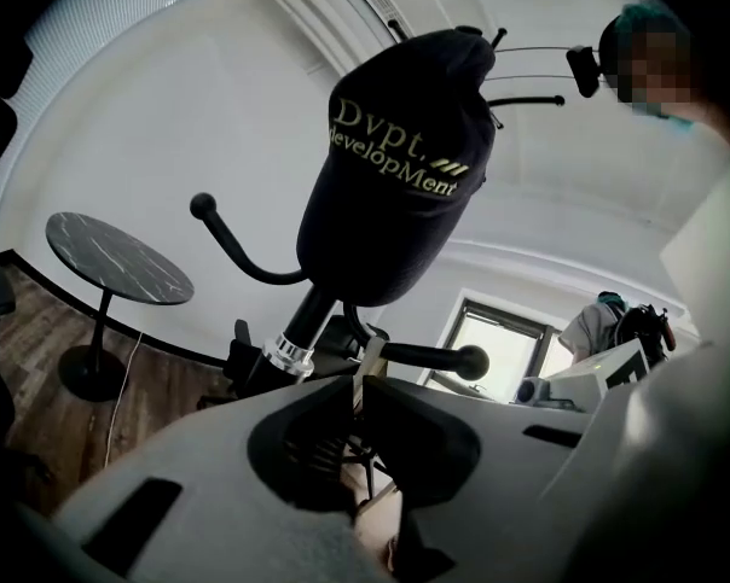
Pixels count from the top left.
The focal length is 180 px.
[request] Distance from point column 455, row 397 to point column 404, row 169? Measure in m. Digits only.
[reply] 0.12
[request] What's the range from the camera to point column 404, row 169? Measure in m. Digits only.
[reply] 0.08
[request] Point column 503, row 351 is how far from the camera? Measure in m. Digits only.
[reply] 1.53
